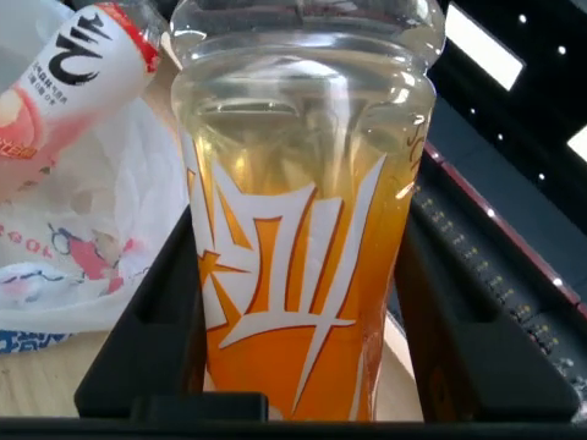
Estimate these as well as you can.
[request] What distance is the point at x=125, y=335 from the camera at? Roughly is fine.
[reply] Approx. 0.08 m
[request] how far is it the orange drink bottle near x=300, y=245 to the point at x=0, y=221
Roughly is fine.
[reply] Approx. 0.31 m
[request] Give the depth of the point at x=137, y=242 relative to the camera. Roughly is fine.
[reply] Approx. 0.38 m
